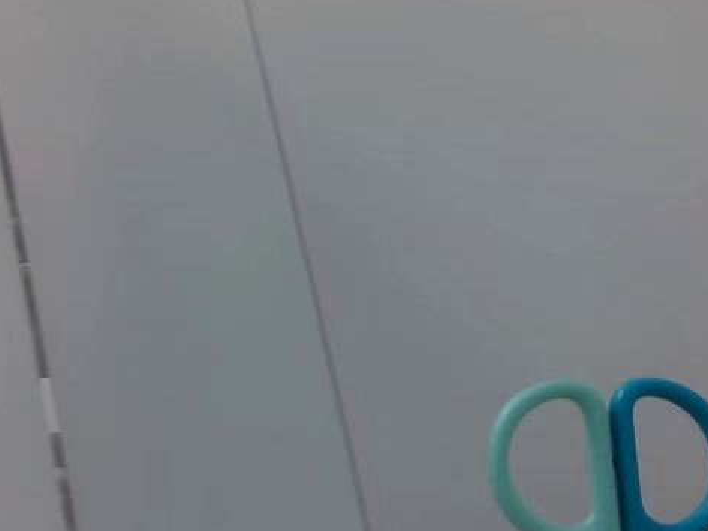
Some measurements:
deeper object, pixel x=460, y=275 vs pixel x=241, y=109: Pixel x=241, y=109
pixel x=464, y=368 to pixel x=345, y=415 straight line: 8.9 centimeters
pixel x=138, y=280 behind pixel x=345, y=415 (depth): 9.2 centimeters
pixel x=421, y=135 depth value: 46.8 centimeters
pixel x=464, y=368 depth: 45.3 centimeters
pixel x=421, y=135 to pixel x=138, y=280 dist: 23.2 centimeters
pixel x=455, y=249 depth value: 45.8 centimeters
